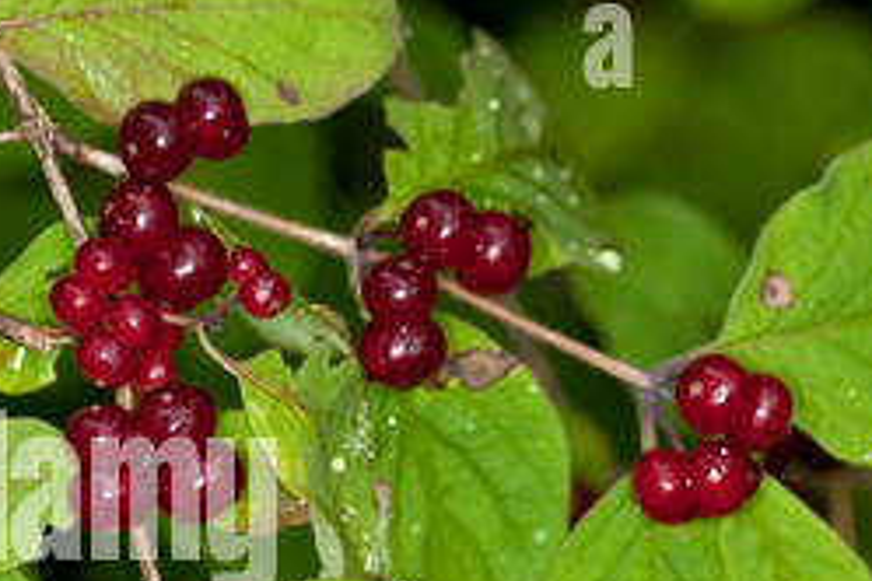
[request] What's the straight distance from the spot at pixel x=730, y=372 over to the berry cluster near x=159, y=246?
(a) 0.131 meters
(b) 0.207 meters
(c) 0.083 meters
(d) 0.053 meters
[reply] (d)
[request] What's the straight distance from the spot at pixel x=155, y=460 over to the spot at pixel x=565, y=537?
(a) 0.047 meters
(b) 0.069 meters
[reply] (a)
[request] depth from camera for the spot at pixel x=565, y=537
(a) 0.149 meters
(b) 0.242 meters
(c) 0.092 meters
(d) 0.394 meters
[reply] (b)
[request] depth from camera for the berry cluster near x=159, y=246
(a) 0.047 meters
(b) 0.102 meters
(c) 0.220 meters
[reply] (c)
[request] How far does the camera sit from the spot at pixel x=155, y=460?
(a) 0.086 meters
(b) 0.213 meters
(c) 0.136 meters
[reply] (b)
